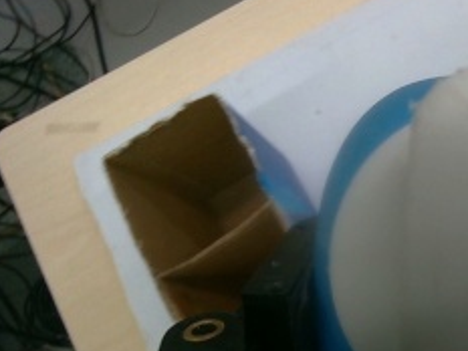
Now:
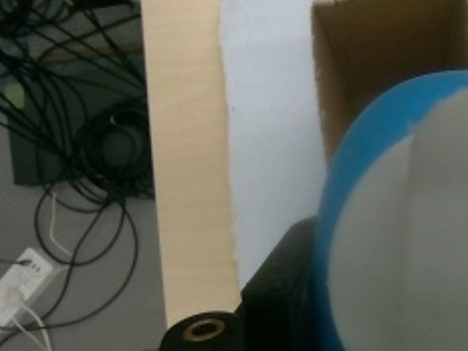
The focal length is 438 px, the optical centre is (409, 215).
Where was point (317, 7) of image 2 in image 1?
[108, 159]
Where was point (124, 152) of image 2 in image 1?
hidden
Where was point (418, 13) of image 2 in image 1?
[202, 127]
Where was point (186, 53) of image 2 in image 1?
[60, 214]
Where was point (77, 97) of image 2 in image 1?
[15, 272]
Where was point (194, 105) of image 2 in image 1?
[82, 256]
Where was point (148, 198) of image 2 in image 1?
hidden
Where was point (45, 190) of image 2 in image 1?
out of view
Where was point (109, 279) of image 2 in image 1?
out of view
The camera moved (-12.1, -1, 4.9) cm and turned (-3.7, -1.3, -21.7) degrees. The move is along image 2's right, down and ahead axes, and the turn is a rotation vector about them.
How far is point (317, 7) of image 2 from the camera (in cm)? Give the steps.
Same point in image 1: (108, 159)
Lens distortion: small
Without the rotation = (108, 159) rotated by (3.7, 1.3, 21.7) degrees = (164, 25)
Disparity in x = 164 - 317 = -153 px
Pixels from centre = 164 - 409 = -245 px
Depth = (focal length · move right - pixels from centre · move ahead) / disparity = (438 · (-12.1) - (-245) · 4.9) / (-153) = (-5299.8 - (-1200.5)) / (-153) = -4099.3 / (-153) = 26.8 cm
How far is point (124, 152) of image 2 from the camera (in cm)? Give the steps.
Same point in image 1: hidden, so can't triangulate
Depth ≈ 100.5 cm
